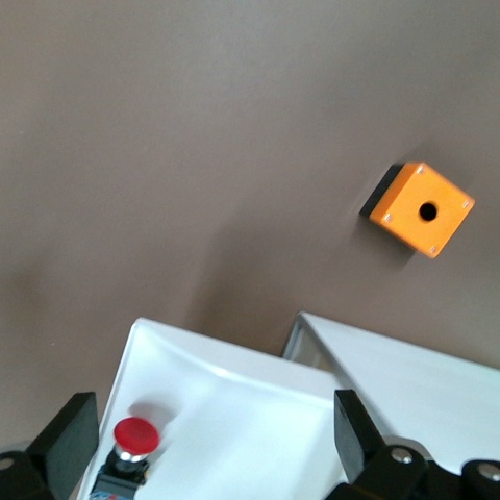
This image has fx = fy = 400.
| the orange cube at 421,208 forward separation from the jaw tips along the tool axis | 11 inches. |
| the orange cube at 421,208 side-to-side offset from the gripper axis | 8 inches right. |
| TCP vertical move in camera frame for the orange cube at 421,208 | Up. |
